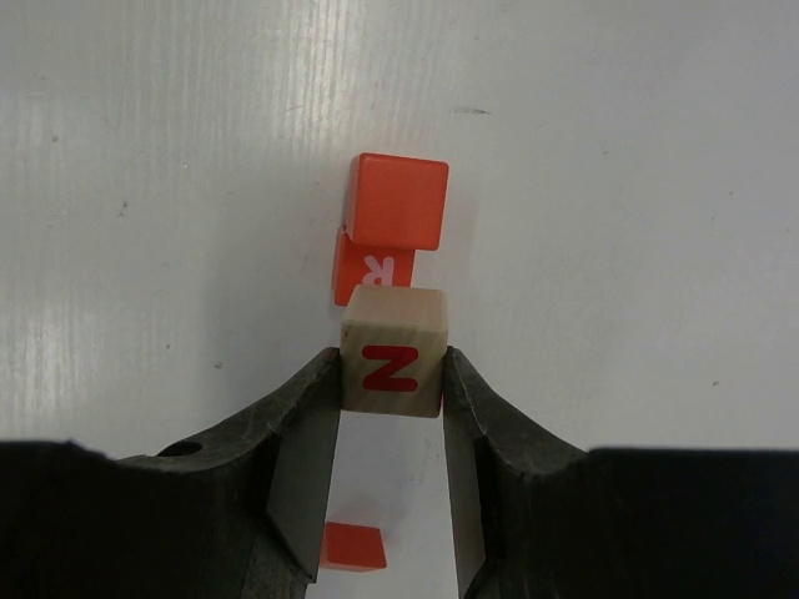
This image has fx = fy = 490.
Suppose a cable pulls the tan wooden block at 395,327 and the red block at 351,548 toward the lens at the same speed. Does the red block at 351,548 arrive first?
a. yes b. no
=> b. no
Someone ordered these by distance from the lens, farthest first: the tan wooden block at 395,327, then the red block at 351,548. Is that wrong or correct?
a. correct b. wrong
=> b. wrong
